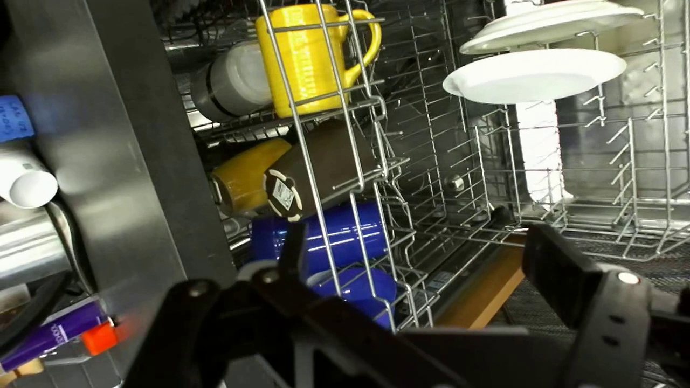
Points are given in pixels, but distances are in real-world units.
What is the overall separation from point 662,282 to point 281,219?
778 millimetres

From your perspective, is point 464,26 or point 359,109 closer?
point 359,109

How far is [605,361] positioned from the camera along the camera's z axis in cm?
7.6

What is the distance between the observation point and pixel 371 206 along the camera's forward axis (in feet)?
1.430

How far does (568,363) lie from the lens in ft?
0.243

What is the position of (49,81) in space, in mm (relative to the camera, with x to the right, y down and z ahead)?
(-276, -106, 368)

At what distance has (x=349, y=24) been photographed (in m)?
0.384

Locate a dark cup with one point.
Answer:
[317, 167]

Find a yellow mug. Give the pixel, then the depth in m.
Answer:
[302, 59], 0.385 m

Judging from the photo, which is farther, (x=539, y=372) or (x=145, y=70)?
(x=145, y=70)

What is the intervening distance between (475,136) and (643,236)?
0.326 metres

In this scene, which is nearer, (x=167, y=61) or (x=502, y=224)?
(x=167, y=61)

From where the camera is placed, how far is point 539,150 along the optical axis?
724mm

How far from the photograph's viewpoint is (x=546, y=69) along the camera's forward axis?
1.590ft

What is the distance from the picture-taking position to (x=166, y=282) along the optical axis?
1.063 feet

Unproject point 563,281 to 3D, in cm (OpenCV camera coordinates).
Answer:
(7.3, 2.9, 13.3)

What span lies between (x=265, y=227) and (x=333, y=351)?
369 millimetres

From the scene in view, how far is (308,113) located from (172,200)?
0.542 feet

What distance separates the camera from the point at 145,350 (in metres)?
0.085
